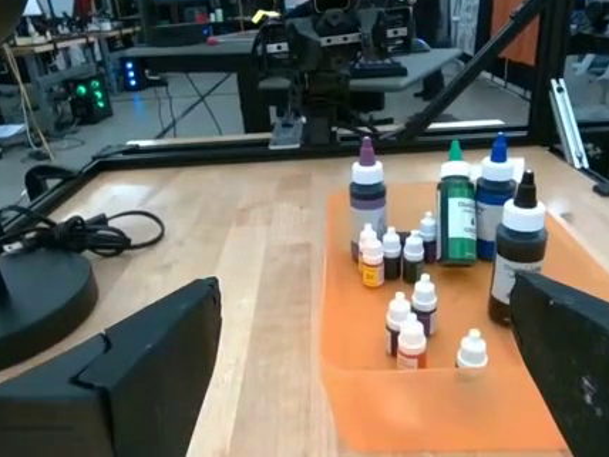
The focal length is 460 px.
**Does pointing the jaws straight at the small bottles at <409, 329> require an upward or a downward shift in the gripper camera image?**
Down

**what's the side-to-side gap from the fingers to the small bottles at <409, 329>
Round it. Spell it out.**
Two inches to the right

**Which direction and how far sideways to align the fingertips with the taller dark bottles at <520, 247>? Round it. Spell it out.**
Five inches to the right

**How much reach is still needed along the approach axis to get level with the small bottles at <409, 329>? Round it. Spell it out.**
Six inches

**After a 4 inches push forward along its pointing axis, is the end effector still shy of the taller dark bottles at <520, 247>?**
Yes

